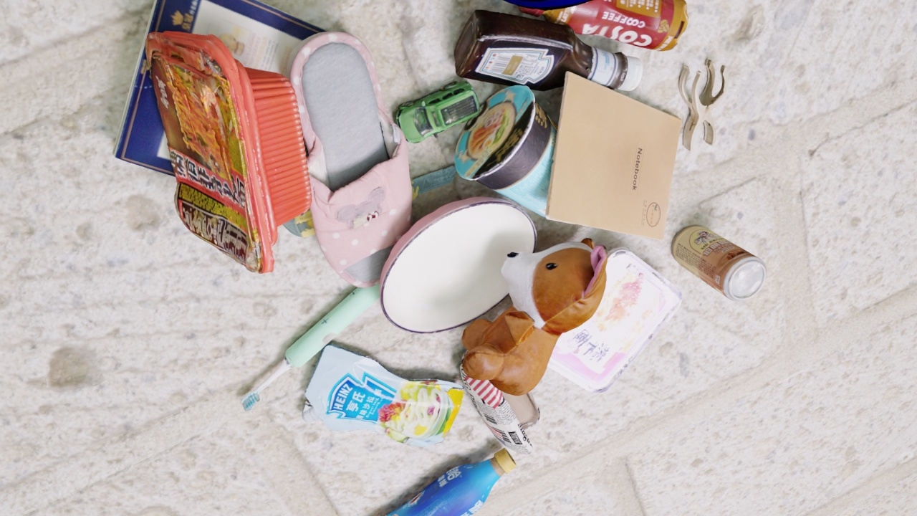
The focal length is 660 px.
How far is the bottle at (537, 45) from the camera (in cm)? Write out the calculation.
Edges: (456, 41), (642, 72)
Real size ~ 19.4 cm
Size in pixels = sqrt((642 - 456)**2 + (72 - 41)**2) = 189 px
Depth = focal length * real size / size in pixels = 660 * 19.4 / 189 = 67.7 cm
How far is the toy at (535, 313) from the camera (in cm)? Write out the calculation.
Edges: (589, 239), (501, 392)
Real size ~ 19.8 cm
Size in pixels = sqrt((589 - 501)**2 + (392 - 239)**2) = 177 px
Depth = focal length * real size / size in pixels = 660 * 19.8 / 177 = 73.8 cm
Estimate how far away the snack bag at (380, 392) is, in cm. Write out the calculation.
Edges: (310, 378), (453, 422)
Real size ~ 18.4 cm
Size in pixels = sqrt((453 - 310)**2 + (422 - 378)**2) = 150 px
Depth = focal length * real size / size in pixels = 660 * 18.4 / 150 = 81.0 cm
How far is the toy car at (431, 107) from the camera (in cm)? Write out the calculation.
Edges: (400, 128), (476, 93)
Real size ~ 8.7 cm
Size in pixels = sqrt((476 - 400)**2 + (128 - 93)**2) = 84 px
Depth = focal length * real size / size in pixels = 660 * 8.7 / 84 = 68.4 cm
